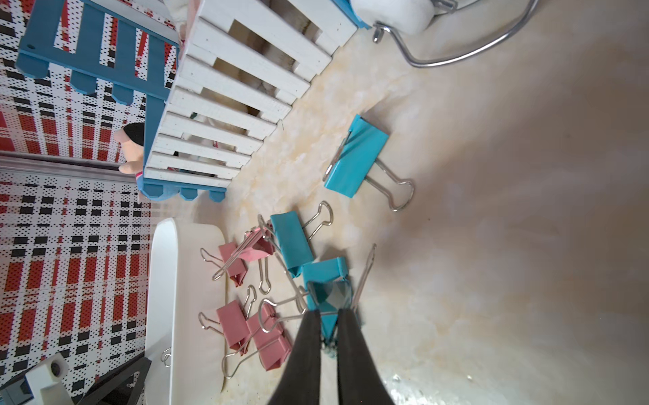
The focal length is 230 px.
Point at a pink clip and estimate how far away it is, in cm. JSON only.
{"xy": [231, 314], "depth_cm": 27.3}
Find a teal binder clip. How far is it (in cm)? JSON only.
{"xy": [359, 149], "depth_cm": 15.6}
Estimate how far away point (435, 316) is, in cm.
13.0
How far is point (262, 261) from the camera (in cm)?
26.3
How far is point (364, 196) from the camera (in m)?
0.171
